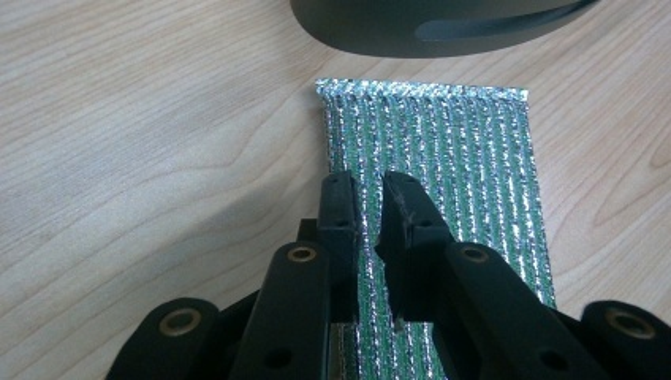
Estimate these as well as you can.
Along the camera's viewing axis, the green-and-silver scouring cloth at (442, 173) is 0.134 m out.
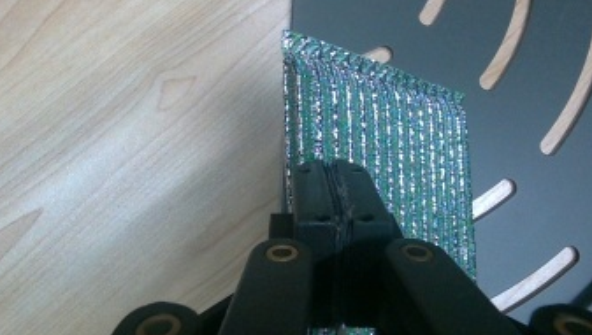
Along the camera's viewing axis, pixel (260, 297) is 0.061 m out.
